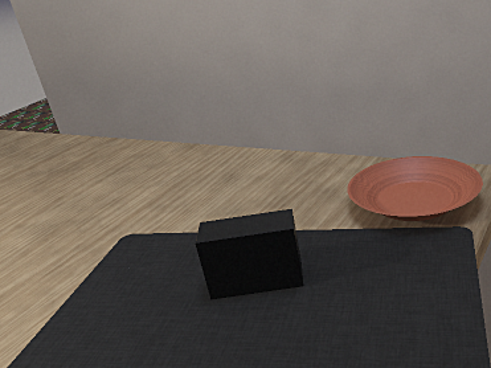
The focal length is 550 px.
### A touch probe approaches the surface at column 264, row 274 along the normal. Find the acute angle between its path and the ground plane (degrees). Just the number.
0

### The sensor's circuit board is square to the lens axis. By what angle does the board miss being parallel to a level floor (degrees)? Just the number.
66

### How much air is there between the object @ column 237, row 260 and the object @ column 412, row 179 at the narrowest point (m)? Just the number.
0.088

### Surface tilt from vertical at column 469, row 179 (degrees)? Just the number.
56

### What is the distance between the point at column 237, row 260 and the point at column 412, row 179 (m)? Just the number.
0.259

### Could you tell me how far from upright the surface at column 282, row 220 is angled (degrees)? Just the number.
90

